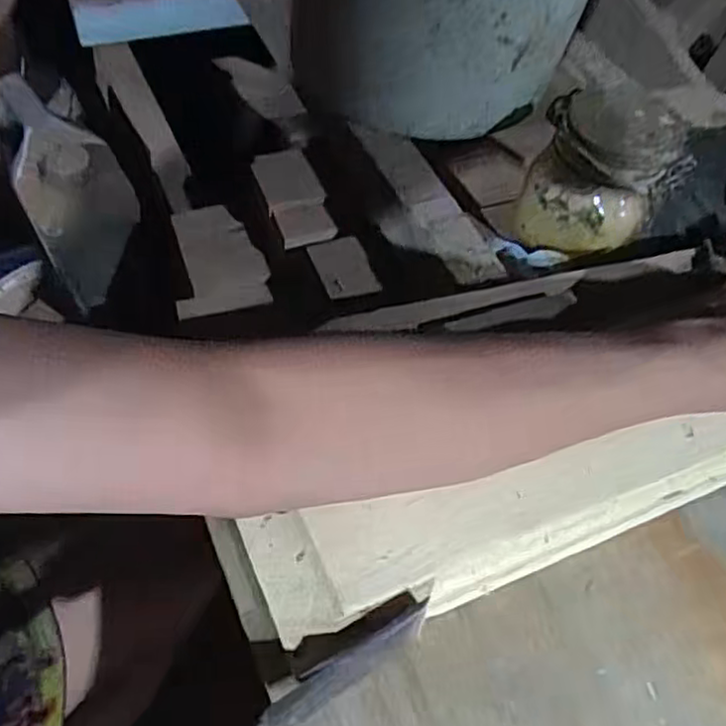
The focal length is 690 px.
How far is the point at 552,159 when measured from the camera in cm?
56.1

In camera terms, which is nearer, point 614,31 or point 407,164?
point 407,164

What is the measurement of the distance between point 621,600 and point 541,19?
41.3 centimetres

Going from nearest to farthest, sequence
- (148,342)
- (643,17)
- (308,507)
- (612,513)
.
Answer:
(148,342), (308,507), (612,513), (643,17)

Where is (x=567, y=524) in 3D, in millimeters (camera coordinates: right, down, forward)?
(96, 76, 333)

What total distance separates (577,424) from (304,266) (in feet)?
1.29

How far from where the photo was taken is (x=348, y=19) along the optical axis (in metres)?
0.67

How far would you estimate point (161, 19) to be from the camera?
0.93m

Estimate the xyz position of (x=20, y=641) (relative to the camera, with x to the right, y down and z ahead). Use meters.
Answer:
(-0.212, 0.173, 0.412)

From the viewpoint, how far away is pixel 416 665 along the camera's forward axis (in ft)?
0.99

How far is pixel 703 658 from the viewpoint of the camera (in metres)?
0.33

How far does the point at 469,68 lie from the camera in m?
0.55

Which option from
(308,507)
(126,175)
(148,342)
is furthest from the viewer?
(126,175)

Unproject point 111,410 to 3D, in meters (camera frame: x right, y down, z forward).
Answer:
(-0.084, 0.016, 0.224)

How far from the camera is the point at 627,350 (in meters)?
0.33

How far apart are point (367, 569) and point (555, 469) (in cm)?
10.4

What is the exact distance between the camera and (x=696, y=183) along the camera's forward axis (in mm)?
605

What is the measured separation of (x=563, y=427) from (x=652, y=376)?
47 mm

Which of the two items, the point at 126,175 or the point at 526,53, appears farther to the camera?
the point at 126,175

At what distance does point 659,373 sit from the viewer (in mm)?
325

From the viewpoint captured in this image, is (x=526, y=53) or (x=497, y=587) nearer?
(x=497, y=587)

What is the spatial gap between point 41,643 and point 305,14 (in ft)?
2.07

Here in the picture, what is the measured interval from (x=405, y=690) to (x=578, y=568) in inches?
4.17
